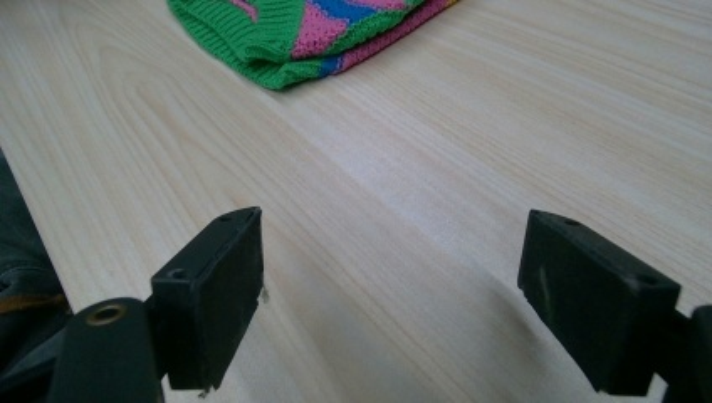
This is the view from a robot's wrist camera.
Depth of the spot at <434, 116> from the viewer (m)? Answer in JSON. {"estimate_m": 0.151}
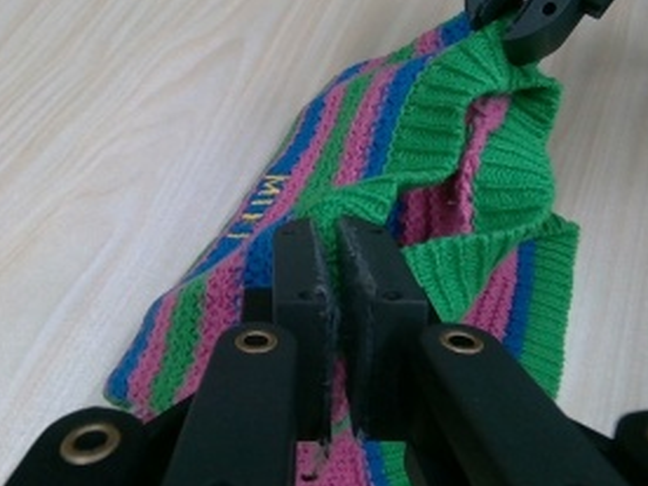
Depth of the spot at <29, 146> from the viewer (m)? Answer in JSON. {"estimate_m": 0.219}
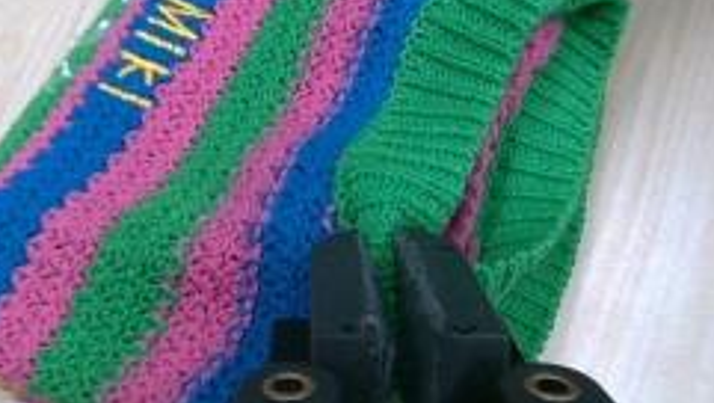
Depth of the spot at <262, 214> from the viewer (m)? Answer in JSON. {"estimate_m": 0.123}
